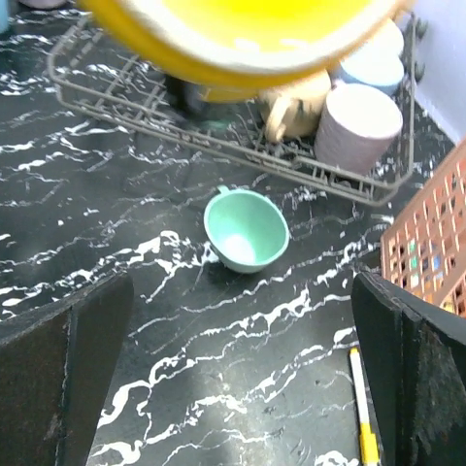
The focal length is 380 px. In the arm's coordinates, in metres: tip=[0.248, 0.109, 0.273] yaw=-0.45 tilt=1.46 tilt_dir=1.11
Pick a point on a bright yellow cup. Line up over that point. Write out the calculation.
Bright yellow cup: pixel (229, 44)
Spot straight below the gripper: (205, 402)
Error right in the image ≈ -0.015 m, ignoring height (the point only appears right of the landing spot because of the viewpoint)
Error up in the image ≈ 0.004 m
Image right, in the arm's axes = (cos(yaw), sin(yaw)) = (cos(-0.45), sin(-0.45)) = (0.900, -0.435)
Image up, in the arm's axes = (-sin(yaw), cos(yaw)) = (0.435, 0.900)
Move = error right × image right + error up × image up = -0.015 × (0.900, -0.435) + 0.004 × (0.435, 0.900) = (-0.012, 0.010) m
New position = tip + move = (0.248, 0.109) + (-0.012, 0.010) = (0.236, 0.119) m
Distance to move = √((-0.012)² + 0.010²) = 0.016 m
Lined up before the move (within 0.02 m)? 0.016 < 0.02, so yes
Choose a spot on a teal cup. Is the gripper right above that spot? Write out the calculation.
Teal cup: pixel (247, 228)
Spot straight below the gripper: (205, 402)
Error right in the image ≈ 0.034 m
Error up in the image ≈ 0.186 m
Image right, in the arm's axes = (cos(yaw), sin(yaw)) = (cos(-0.45), sin(-0.45)) = (0.900, -0.435)
Image up, in the arm's axes = (-sin(yaw), cos(yaw)) = (0.435, 0.900)
Move = error right × image right + error up × image up = 0.034 × (0.900, -0.435) + 0.186 × (0.435, 0.900) = (0.112, 0.153) m
New position = tip + move = (0.248, 0.109) + (0.112, 0.153) = (0.360, 0.262) m
Distance to move = √(0.112² + 0.153²) = 0.190 m
Lined up (within 0.02 m)? 0.190 ≥ 0.02, so no
